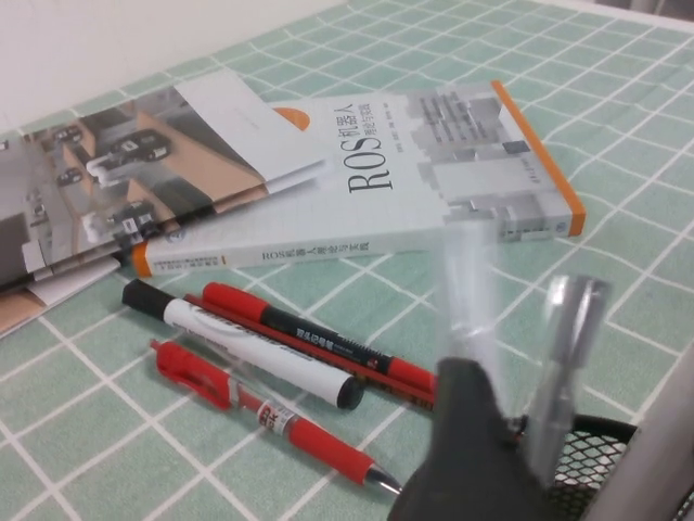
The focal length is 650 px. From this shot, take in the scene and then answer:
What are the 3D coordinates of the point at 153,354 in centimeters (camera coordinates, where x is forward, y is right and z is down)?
(33.1, -9.4, 4.3)

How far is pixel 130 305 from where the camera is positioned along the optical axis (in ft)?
1.152

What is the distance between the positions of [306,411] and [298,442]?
0.069ft

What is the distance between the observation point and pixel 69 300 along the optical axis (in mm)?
367

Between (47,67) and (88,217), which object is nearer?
(88,217)

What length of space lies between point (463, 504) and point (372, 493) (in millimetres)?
194

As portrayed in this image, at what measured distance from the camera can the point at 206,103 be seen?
0.510 metres

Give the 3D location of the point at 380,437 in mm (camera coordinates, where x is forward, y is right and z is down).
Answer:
(282, 17, 73)

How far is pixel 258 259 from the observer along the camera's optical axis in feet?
1.247

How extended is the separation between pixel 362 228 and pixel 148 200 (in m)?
0.132

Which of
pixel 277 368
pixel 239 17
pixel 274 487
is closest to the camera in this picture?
pixel 274 487

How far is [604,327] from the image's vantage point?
32.6 cm

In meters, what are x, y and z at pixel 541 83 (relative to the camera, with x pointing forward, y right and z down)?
(0.552, 0.168, -0.155)

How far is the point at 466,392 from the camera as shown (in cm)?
10.3

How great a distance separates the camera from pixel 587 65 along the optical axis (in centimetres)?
57.2

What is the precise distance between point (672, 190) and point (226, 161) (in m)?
0.284

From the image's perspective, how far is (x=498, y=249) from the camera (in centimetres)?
37.9

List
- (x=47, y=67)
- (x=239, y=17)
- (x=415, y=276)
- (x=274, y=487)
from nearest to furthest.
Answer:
(x=274, y=487) < (x=415, y=276) < (x=47, y=67) < (x=239, y=17)

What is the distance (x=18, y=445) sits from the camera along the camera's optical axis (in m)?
0.292

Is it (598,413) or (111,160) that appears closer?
(598,413)

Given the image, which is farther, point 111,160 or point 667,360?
point 111,160

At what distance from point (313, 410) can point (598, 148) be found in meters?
0.294

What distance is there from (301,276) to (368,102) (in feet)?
0.669
